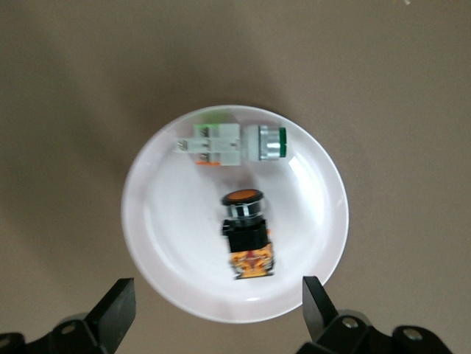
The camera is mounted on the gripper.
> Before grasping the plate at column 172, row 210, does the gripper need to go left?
Yes
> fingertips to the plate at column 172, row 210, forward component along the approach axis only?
Approx. 9.3 centimetres
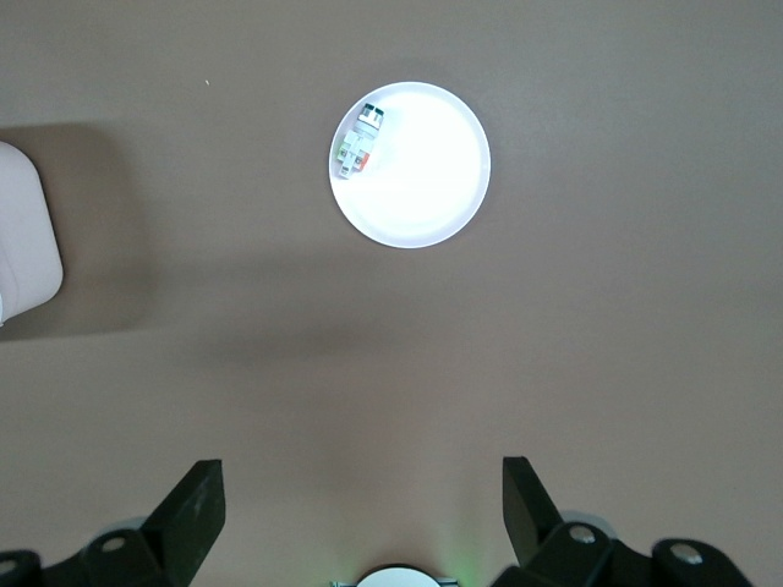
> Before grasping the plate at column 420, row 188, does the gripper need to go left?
No
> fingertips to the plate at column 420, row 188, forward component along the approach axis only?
Approx. 41.5 centimetres
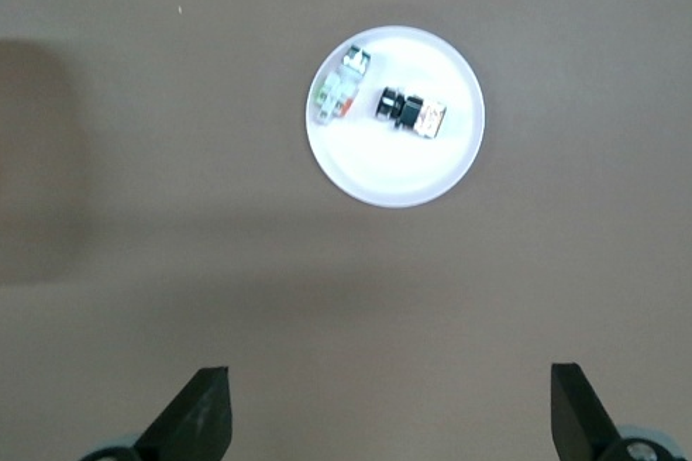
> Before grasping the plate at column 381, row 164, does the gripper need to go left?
Yes
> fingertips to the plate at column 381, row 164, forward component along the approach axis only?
Approx. 42.5 centimetres
